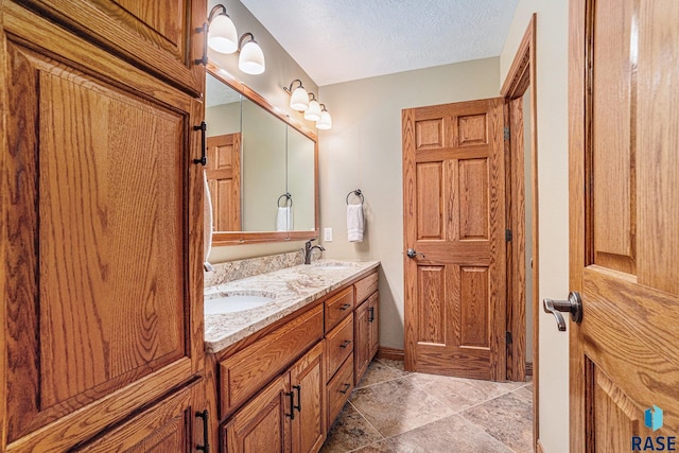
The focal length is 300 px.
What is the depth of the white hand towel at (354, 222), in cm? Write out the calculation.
Endpoints: (354, 203), (356, 242)
Actual size ≈ 33.4 cm
Size in pixels = √((356 − 354)² + (242 − 203)²) = 39 px
Depth = focal length × actual size / size in pixels = 300 × 33.4 / 39 = 256.9 cm
